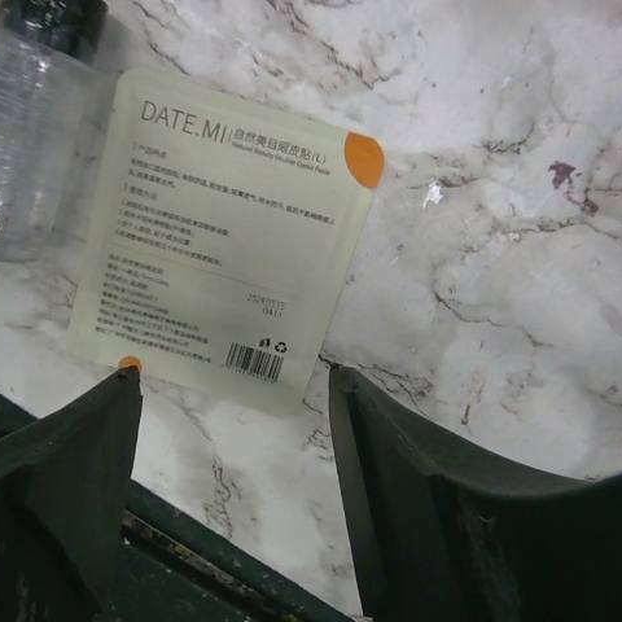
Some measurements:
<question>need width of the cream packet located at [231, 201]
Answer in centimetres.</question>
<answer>That'd be about 9.9 cm.</answer>
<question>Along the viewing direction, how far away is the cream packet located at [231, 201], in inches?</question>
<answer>Approximately 7.4 in.</answer>
